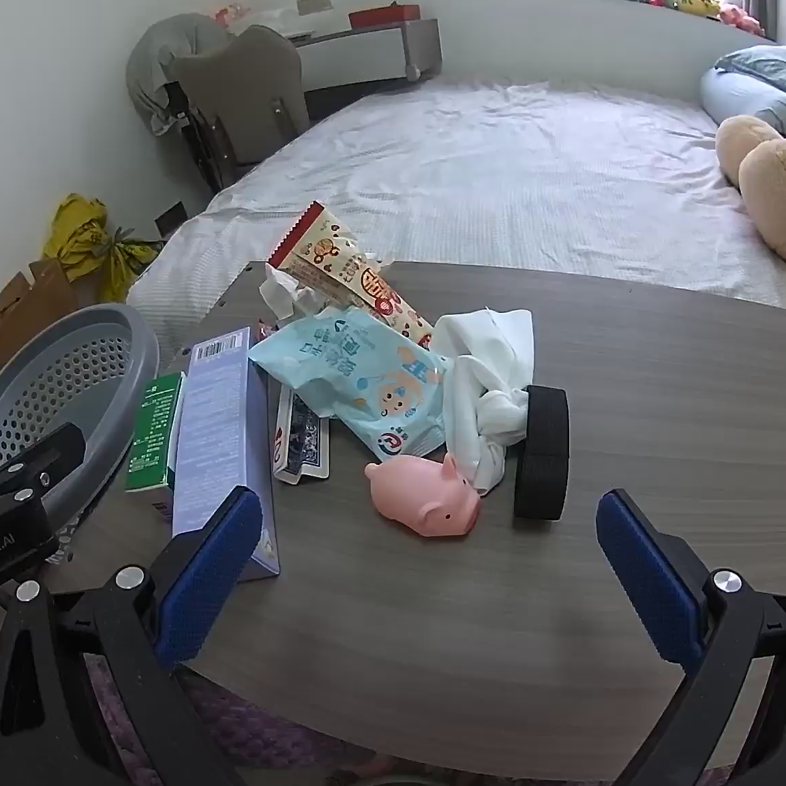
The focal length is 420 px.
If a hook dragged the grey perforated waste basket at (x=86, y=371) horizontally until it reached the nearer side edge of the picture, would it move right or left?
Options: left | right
left
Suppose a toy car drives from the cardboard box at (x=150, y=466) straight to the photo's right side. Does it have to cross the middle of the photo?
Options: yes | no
yes
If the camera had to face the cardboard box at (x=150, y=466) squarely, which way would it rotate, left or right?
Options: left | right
left
